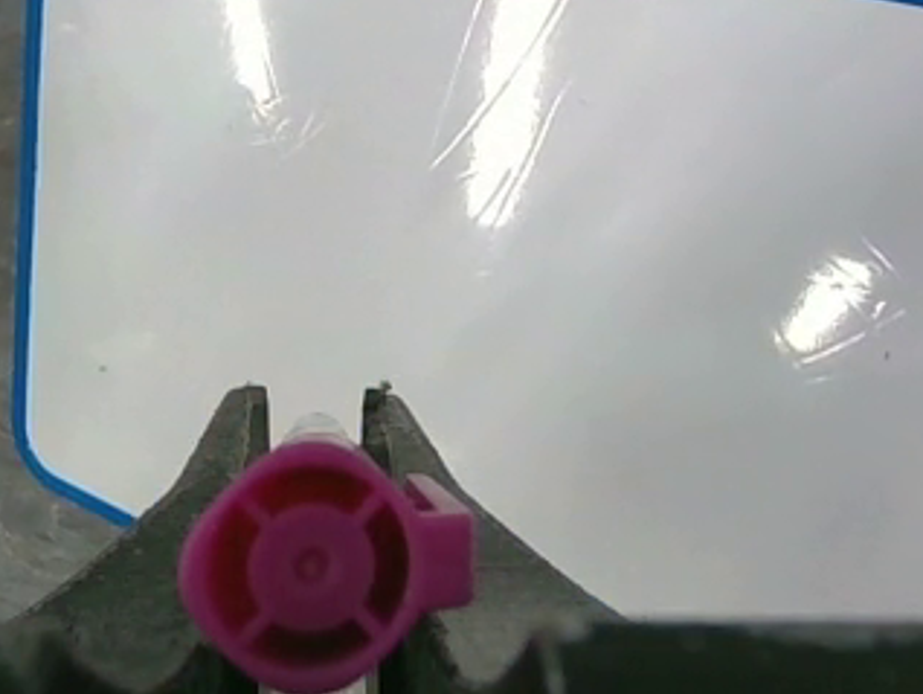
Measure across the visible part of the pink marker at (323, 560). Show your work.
Real size ≈ 1.5 cm
Opposite edges: (242, 478), (400, 637)
Size in pixels = √((400 − 242)² + (637 − 478)²) = 224 px
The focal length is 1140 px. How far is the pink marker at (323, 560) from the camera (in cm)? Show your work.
Depth = focal length × real size ÷ size in pixels = 1140 × 1.5 ÷ 224 = 7.6 cm
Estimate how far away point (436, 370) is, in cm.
29.7
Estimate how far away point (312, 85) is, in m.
0.29
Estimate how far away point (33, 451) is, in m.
0.39
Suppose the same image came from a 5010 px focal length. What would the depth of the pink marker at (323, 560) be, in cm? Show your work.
Depth = focal length × real size ÷ size in pixels = 5010 × 1.5 ÷ 224 = 33.5 cm
